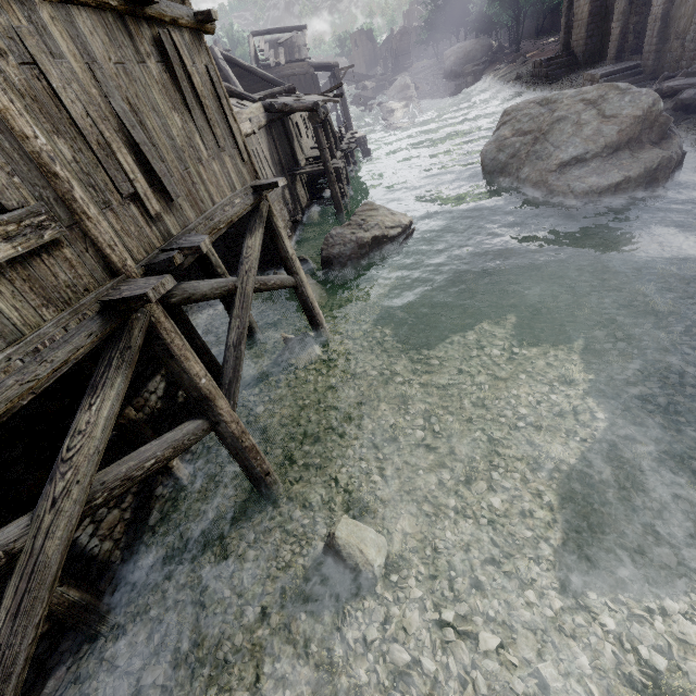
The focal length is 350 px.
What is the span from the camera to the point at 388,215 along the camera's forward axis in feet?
43.7

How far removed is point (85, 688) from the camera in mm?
4910

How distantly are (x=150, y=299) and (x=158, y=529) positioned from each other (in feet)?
17.0

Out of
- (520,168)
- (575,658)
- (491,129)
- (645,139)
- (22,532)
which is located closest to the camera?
(22,532)

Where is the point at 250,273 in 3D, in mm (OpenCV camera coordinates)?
(-1901, -1455, 6797)

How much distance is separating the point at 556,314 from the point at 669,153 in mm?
7656

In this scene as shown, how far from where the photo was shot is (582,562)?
488 centimetres

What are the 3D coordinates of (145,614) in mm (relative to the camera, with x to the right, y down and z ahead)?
(-3217, 4235, 5520)

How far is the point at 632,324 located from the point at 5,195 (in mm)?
10887

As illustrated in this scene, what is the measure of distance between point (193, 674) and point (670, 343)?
1045 centimetres

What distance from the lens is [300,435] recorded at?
25.4 feet

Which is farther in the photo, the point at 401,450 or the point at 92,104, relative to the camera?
the point at 401,450

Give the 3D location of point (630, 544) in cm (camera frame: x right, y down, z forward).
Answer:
(399, 277, 492)

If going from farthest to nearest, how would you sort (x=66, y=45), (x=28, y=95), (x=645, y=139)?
(x=645, y=139)
(x=66, y=45)
(x=28, y=95)

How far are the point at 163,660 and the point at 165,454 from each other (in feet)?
10.5

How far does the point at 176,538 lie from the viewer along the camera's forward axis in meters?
6.41

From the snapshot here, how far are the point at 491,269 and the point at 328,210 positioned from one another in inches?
442

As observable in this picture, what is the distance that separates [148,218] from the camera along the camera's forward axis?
4.56m

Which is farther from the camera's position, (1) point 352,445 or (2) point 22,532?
(1) point 352,445

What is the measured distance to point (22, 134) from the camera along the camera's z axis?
3248 mm

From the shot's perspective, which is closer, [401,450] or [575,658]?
[575,658]

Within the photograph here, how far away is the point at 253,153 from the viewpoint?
13.3 meters

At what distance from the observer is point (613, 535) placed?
504 centimetres
